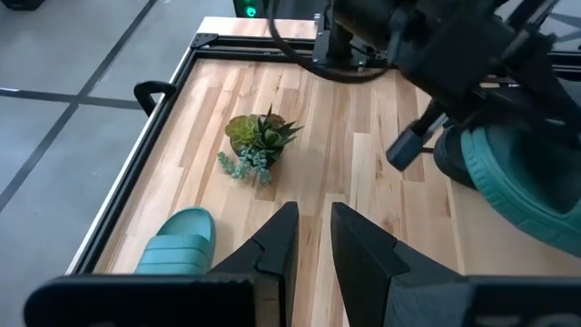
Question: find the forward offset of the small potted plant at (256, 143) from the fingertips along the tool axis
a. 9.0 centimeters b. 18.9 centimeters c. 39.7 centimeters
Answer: c

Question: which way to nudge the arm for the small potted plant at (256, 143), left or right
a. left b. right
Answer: a

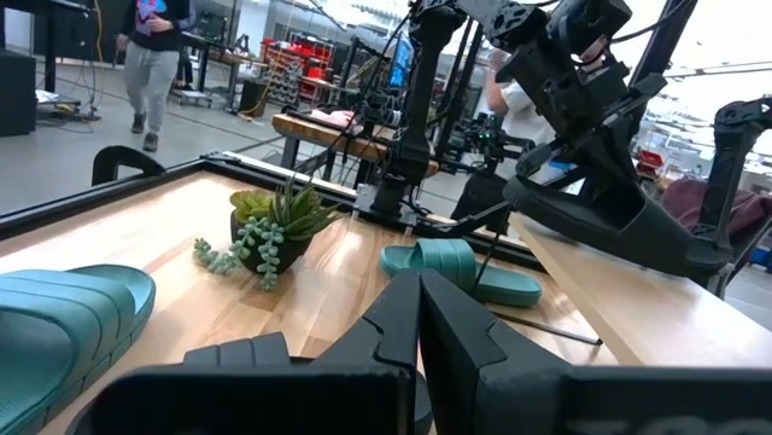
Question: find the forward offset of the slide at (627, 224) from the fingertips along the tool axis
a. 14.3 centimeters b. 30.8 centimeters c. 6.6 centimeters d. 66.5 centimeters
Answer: b

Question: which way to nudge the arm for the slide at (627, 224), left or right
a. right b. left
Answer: a

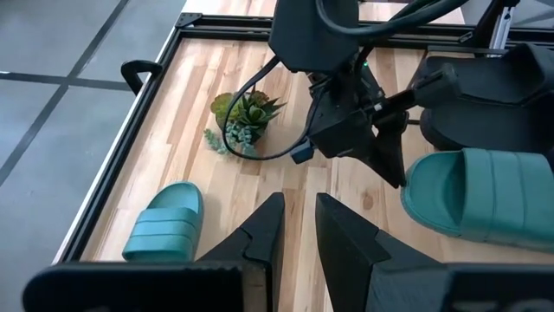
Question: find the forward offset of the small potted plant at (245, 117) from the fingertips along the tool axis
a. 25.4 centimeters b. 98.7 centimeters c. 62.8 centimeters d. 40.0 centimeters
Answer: d

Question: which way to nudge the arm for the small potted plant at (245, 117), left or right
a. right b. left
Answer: b

